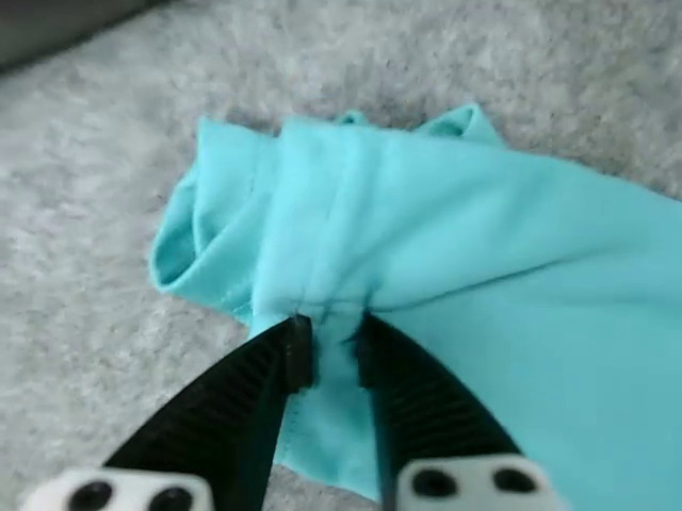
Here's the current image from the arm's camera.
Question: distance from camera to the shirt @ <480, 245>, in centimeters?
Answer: 10.9 centimeters

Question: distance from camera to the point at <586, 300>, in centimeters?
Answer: 11.5 centimeters

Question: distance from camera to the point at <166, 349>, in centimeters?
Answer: 12.4 centimeters

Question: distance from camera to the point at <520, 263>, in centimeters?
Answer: 11.1 centimeters

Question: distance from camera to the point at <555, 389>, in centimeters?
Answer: 12.1 centimeters

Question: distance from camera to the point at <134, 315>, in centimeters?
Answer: 12.1 centimeters

